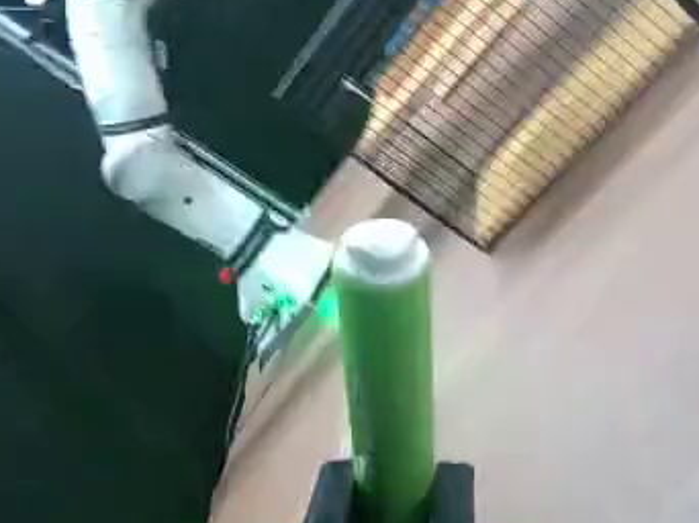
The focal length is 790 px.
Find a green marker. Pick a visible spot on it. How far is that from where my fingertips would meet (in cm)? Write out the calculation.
Where the fingertips would meet: at (400, 499), depth ~ 15.6 cm
Green marker: at (381, 264), depth ~ 12.2 cm
Ahead = object depth - fingertip depth = 12.2 - 15.6 = -3.4 cm
Right of the fingertips ~ -0.1 cm
Down from the fingertips ~ -4.8 cm
Straight-line distance = sqrt(ahead**2 + right**2 + down**2) = sqrt((-3.4)**2 + (-0.1)**2 + (-4.8)**2) = 5.9 cm
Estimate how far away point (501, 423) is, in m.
0.556
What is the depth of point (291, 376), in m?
1.137
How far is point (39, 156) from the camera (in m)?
1.431
